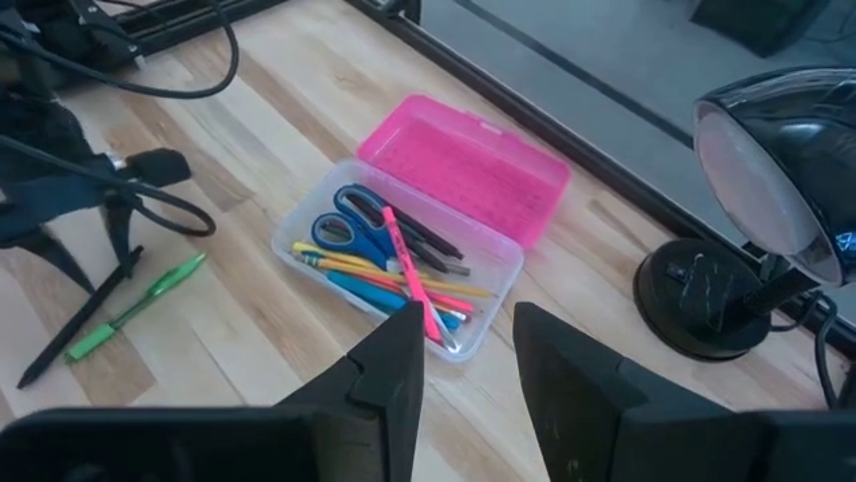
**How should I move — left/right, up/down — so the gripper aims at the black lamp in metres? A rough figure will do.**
0.16 to the right / 0.04 up

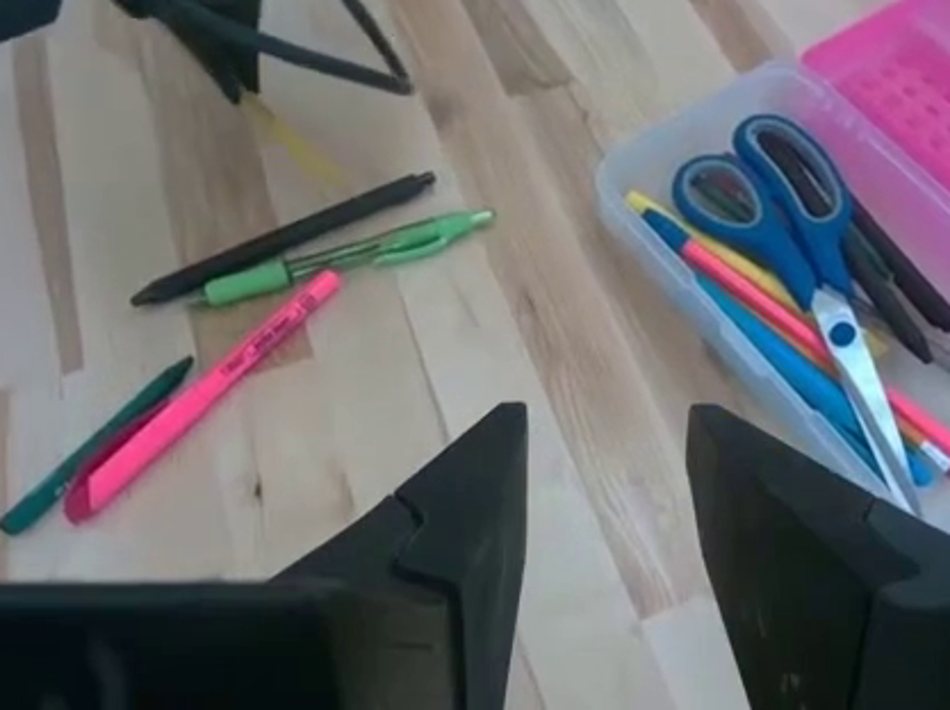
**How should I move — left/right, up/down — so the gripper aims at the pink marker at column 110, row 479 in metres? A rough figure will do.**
0.17 to the left / 0.10 down

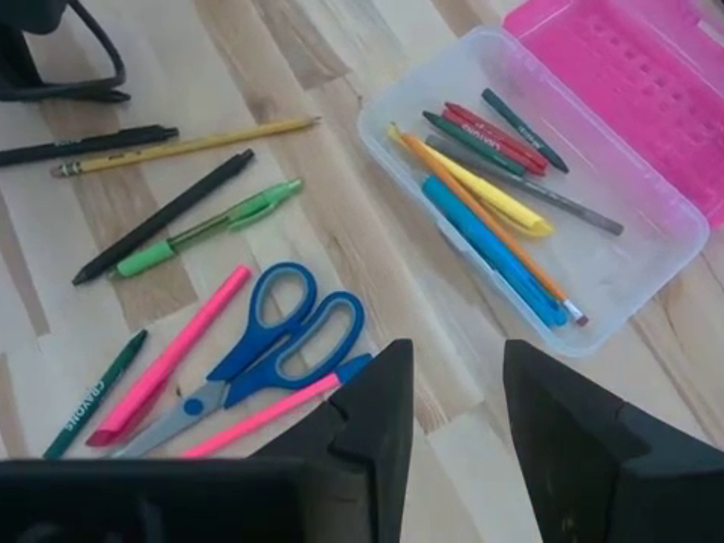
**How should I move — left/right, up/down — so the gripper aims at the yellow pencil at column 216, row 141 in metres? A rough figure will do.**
0.15 to the left / 0.02 up

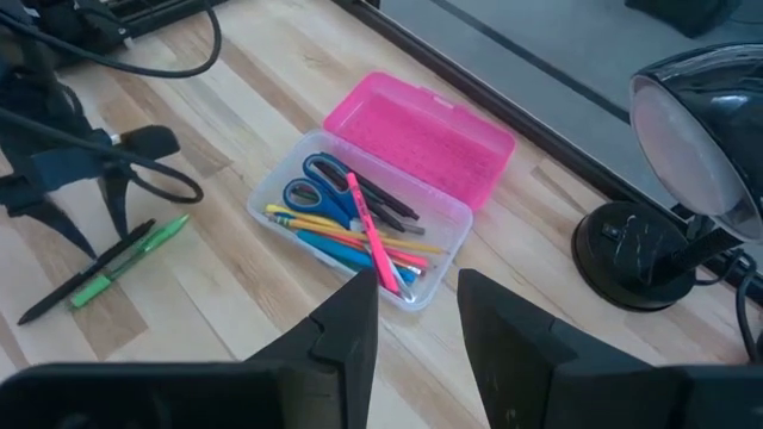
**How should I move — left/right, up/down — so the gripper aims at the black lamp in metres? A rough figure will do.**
0.16 to the right / 0.05 up

